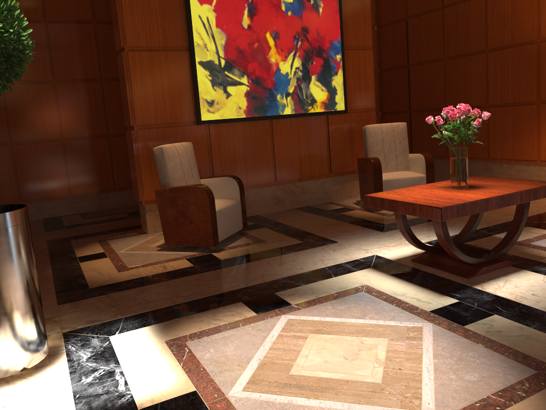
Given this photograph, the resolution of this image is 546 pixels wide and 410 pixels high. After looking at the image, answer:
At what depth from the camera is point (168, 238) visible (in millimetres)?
4365

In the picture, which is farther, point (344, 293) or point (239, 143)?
point (239, 143)

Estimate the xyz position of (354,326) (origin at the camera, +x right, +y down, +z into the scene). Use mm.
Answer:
(435, 749, 2513)

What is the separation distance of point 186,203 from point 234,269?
2.96ft

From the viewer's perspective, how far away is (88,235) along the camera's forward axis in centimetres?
528

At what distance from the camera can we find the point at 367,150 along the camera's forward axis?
228 inches

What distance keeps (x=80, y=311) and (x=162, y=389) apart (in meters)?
1.24

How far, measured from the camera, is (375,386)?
1.96 m

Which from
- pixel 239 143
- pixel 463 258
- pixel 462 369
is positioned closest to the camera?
pixel 462 369

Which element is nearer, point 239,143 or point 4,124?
point 239,143

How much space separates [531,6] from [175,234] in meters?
5.49

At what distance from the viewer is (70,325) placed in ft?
9.25

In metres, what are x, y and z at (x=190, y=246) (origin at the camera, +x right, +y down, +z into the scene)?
(-0.77, 0.57, 4.44)

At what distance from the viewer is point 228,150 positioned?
542 cm

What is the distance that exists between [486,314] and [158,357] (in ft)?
5.68

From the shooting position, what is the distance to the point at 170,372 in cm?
219

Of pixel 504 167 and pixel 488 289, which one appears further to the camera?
pixel 504 167

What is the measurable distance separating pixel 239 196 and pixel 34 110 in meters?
3.54

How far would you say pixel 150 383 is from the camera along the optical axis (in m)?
2.12

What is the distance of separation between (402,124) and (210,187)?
257 cm

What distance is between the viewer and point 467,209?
287 centimetres

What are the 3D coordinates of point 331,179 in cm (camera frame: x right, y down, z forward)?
(77, -8, 615)

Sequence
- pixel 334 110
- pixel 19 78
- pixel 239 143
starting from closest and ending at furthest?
pixel 19 78 → pixel 239 143 → pixel 334 110
